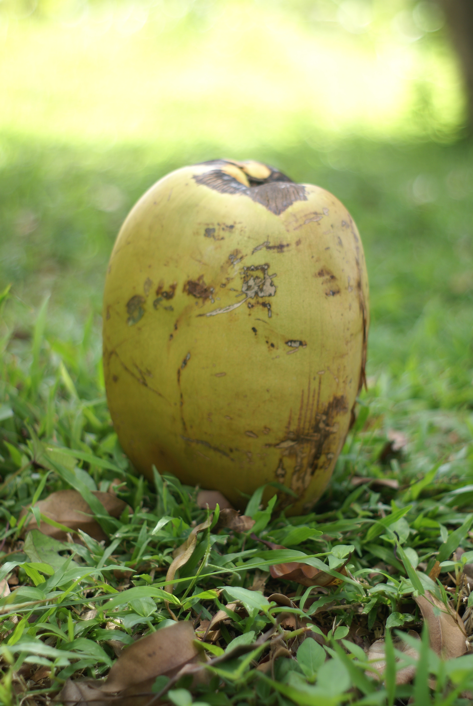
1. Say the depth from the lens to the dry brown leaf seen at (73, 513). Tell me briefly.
Close to 0.476 m.
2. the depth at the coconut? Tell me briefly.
0.446 m or so.
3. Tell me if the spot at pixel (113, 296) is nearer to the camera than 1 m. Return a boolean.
true
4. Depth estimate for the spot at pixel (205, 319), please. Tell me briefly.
0.450 m from the camera.
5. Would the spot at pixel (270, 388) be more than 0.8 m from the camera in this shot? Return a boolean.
false
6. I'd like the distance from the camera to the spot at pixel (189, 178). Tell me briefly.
Close to 0.481 m.
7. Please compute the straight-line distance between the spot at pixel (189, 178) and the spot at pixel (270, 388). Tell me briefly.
My estimate is 0.150 m.
